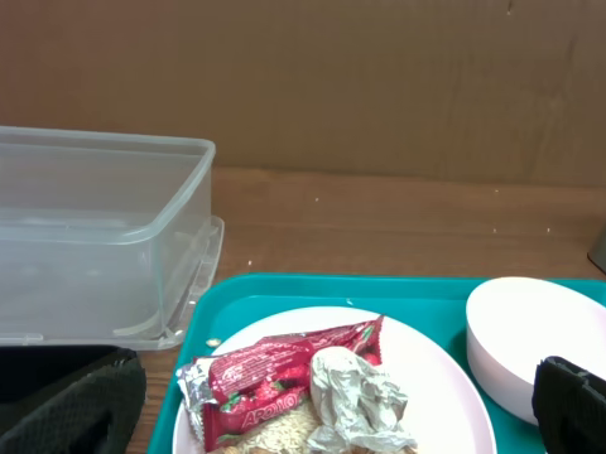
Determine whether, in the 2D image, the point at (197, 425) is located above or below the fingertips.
below
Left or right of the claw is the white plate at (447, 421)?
right
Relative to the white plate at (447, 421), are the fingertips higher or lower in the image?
higher
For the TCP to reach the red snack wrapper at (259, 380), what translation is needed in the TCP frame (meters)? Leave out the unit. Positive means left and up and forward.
0.046, -0.108, 0.101
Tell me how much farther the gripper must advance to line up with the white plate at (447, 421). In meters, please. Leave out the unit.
0.111
